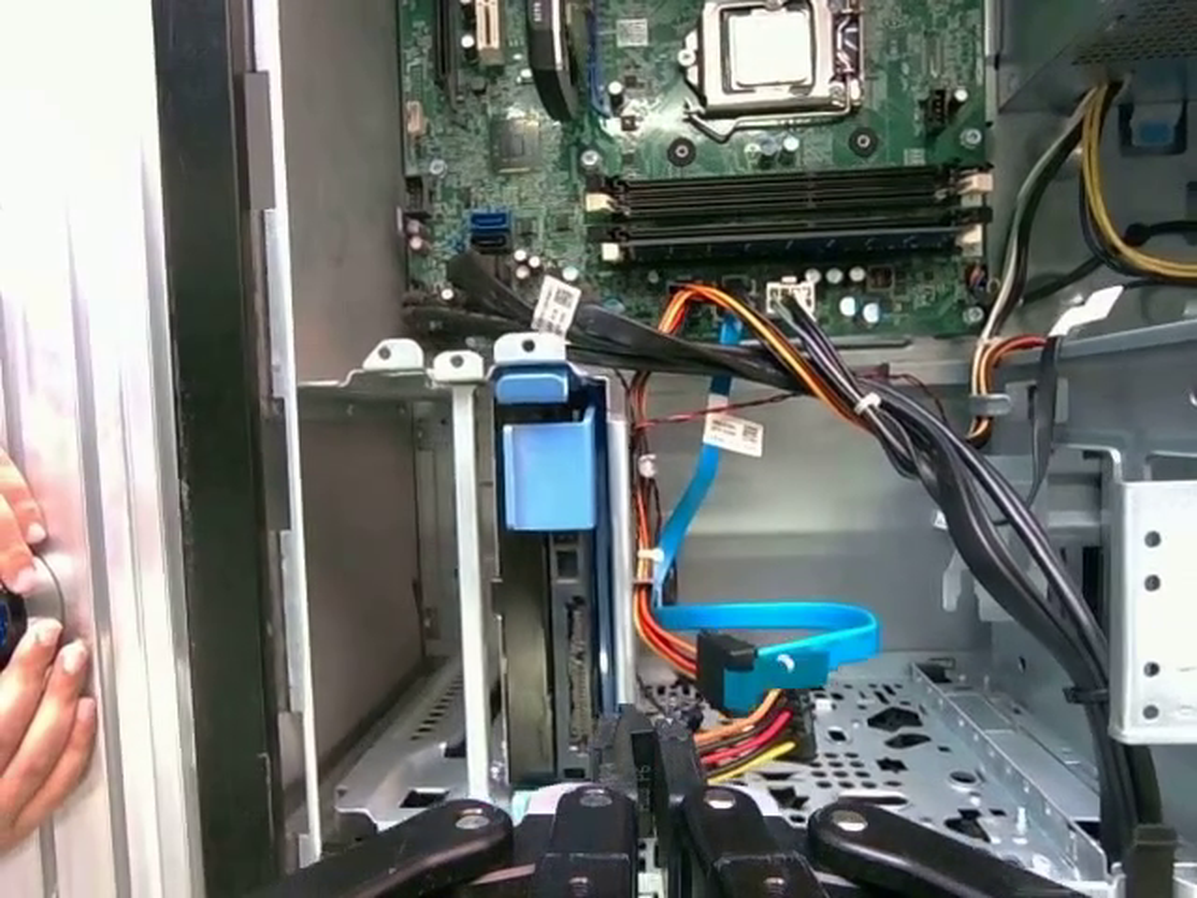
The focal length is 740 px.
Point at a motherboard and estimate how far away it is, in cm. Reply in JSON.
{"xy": [767, 150], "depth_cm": 30.2}
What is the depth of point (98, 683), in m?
0.365
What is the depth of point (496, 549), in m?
0.188
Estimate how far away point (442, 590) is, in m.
0.341
